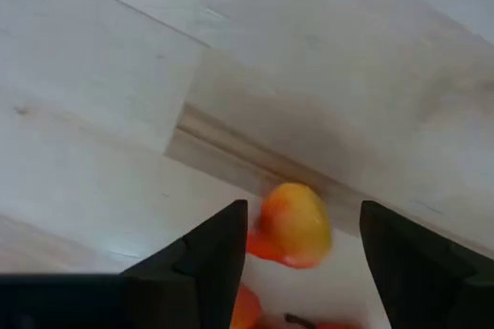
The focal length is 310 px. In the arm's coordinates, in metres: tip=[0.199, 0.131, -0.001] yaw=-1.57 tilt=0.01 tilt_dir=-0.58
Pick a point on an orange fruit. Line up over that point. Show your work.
Orange fruit: at (295, 224)
Going straight down, the gripper lands at: (306, 212)
Gap right in the picture ≈ -0.004 m
Gap up in the picture ≈ -0.003 m
Picture right, in the arm's axes = (cos(yaw), sin(yaw)) = (cos(-1.57), sin(-1.57)) = (0.001, -1.000)
Picture up, in the arm's axes = (-sin(yaw), cos(yaw)) = (1.000, 0.001)
Move = gap right · picture right + gap up · picture up = -0.004 · (0.001, -1.000) + (-0.003) · (1.000, 0.001) = (-0.003, 0.004) m
Target = tip + move = (0.199, 0.131) + (-0.003, 0.004) = (0.196, 0.135) m
Distance to move = √((-0.003)² + 0.004²) = 0.005 m
Lined up before moving (within 0.02 m)? 0.005 < 0.02, so yes
